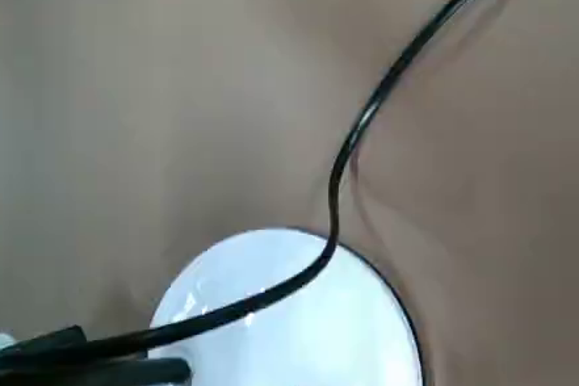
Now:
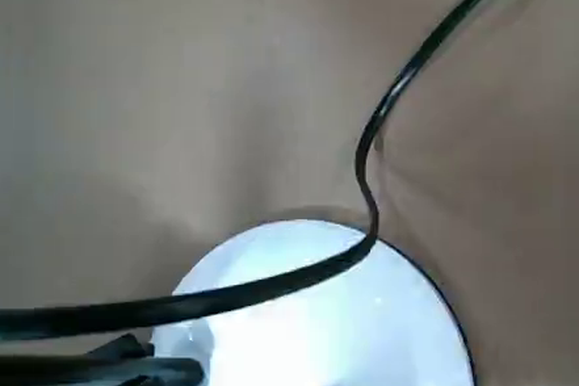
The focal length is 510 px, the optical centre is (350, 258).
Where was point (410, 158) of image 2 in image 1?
[375, 174]
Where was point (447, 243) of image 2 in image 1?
[405, 249]
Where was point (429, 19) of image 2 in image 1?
[394, 50]
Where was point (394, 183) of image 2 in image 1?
[362, 196]
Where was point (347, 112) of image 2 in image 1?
[323, 132]
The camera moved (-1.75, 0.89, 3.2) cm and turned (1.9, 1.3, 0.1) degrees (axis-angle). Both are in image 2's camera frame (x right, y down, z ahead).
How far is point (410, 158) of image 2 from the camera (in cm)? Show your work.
In image 1: (375, 174)
Lens distortion: small
Corrected for the turn = (375, 174) rotated by (-1.9, -1.3, -0.1) degrees = (363, 191)
Disparity in x = 363 - 410 = -47 px
Pixels from centre = 363 - 350 = 13 px
Depth = (focal length * move right - pixels from centre * move ahead) / disparity = (510 * (-1.75) - 13 * 3.2) / (-47) = (-892.5 - 41.6) / (-47) = -934.1 / (-47) = 19.9 cm
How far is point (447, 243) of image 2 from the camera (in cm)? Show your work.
In image 1: (405, 249)
Lens distortion: small
Corrected for the turn = (405, 249) rotated by (-1.9, -1.3, -0.1) degrees = (393, 266)
Disparity in x = 393 - 447 = -54 px
Pixels from centre = 393 - 350 = 43 px
Depth = (focal length * move right - pixels from centre * move ahead) / disparity = (510 * (-1.75) - 43 * 3.2) / (-54) = (-892.5 - 137.6) / (-54) = -1030.1 / (-54) = 19.1 cm
